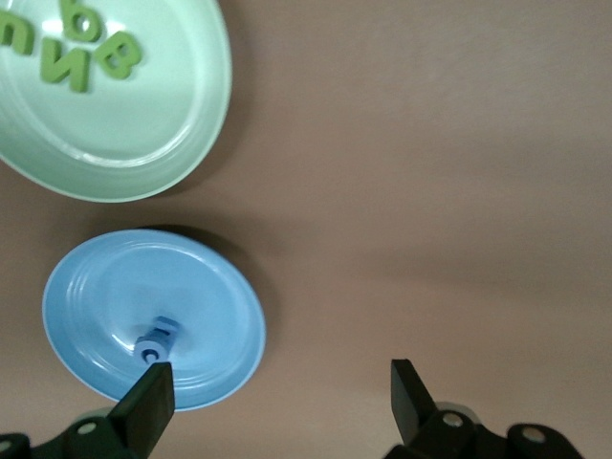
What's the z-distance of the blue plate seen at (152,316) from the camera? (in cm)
34.5 centimetres.
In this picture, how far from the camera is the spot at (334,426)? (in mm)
410 millimetres.
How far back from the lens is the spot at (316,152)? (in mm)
300 millimetres.
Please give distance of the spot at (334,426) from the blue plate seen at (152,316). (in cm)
23.2 centimetres.
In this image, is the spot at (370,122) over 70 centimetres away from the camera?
No.
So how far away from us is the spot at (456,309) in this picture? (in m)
0.358 metres.
